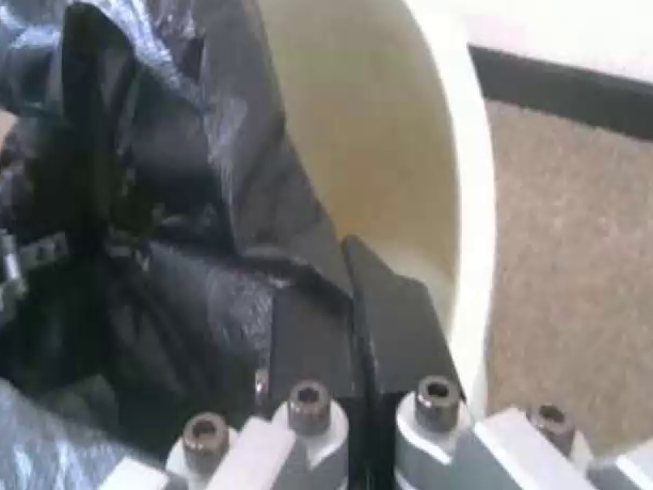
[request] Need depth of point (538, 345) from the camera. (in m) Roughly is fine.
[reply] That's 0.51 metres.
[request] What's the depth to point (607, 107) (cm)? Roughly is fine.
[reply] I'd say 57 centimetres.
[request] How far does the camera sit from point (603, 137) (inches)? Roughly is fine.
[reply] Around 23 inches.
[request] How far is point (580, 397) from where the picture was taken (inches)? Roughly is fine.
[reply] About 19 inches.
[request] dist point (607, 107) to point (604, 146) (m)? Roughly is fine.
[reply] About 0.03 metres, straight-line.
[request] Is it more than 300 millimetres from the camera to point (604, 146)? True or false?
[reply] True
